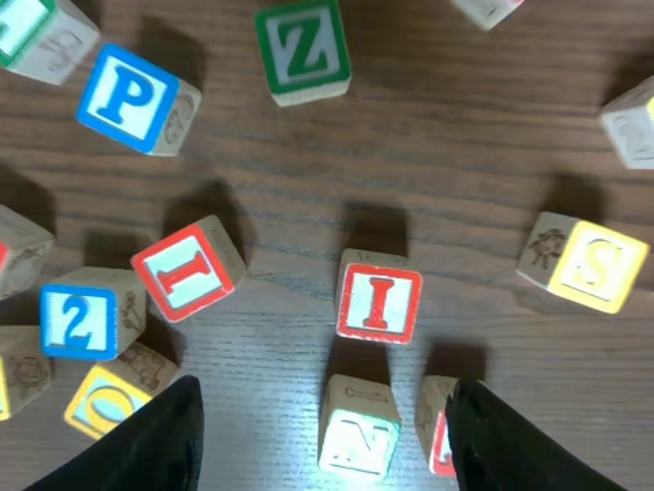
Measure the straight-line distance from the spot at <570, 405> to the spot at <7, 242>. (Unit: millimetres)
257 mm
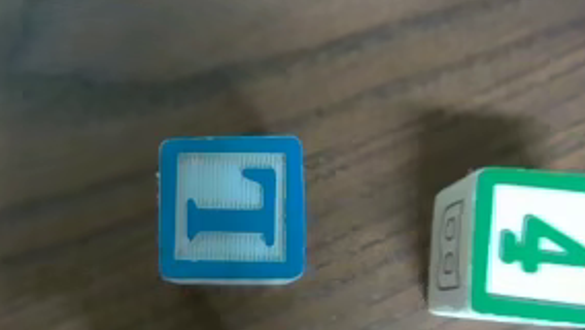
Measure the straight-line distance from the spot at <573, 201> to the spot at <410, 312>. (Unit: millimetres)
45 mm
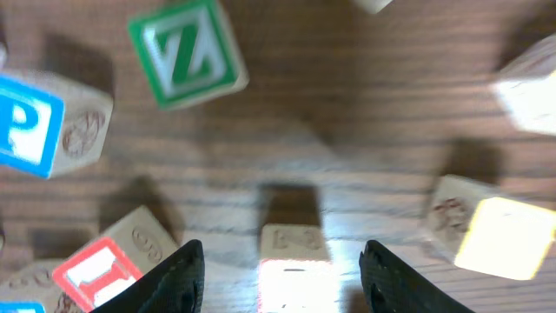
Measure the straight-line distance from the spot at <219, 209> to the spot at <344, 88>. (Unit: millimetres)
81 mm
